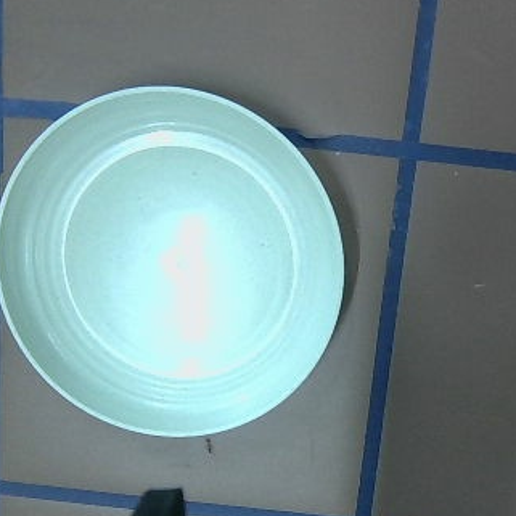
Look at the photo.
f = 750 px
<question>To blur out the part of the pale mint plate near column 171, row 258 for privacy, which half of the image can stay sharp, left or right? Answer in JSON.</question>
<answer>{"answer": "right"}</answer>
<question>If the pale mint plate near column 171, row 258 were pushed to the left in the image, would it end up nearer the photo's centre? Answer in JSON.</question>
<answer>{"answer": "no"}</answer>
